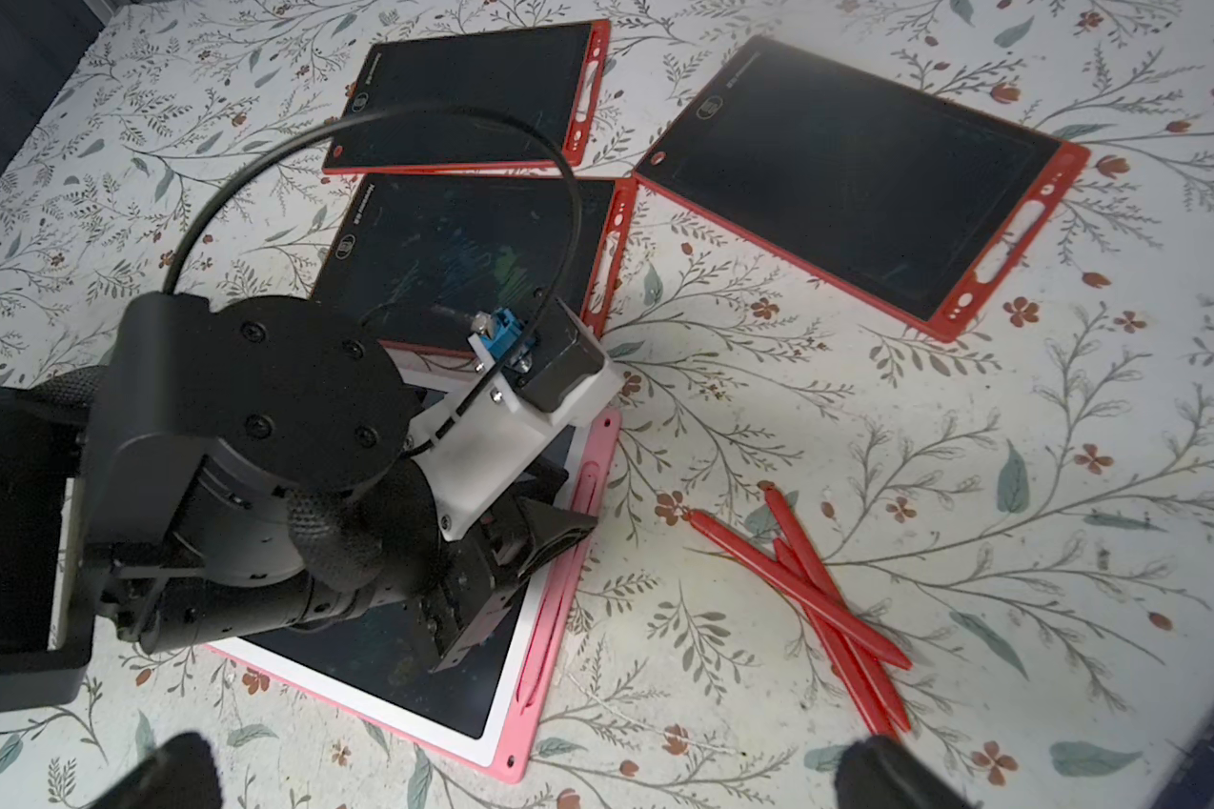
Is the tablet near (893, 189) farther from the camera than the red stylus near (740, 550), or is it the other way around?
The tablet
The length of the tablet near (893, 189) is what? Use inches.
8.7 in
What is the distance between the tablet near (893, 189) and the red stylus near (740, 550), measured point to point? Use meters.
0.229 m
